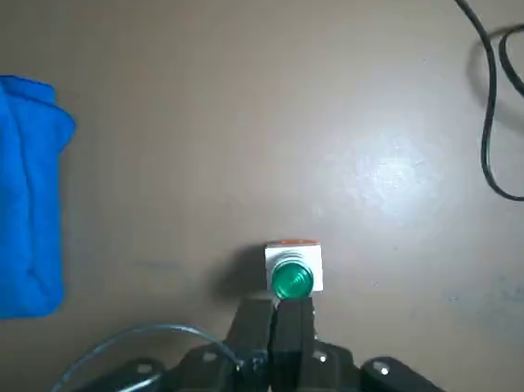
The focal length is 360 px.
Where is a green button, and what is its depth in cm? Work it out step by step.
Location: (292, 278)
Edges: (271, 280), (313, 280)
Span in the image = 313 - 271 = 42 px
True span: about 2.4 cm
Distance = focal length * true span / span in the image = 360 * 2.4 / 42 = 20.6 cm
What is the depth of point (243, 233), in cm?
28.1
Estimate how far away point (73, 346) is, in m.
0.28
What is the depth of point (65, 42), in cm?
27.2
